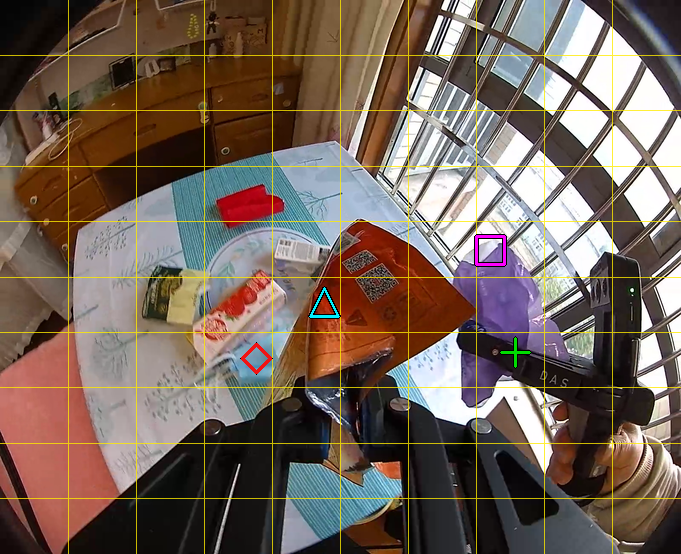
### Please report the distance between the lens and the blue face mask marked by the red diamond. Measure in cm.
The camera is 30.9 cm from the blue face mask marked by the red diamond.

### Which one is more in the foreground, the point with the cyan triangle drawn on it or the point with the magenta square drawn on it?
The point with the cyan triangle drawn on it is nearer the lens.

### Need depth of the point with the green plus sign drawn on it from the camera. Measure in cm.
The point with the green plus sign drawn on it sits about 14.5 cm away.

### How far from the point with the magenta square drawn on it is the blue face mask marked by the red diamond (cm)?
I'd say 28.6 cm.

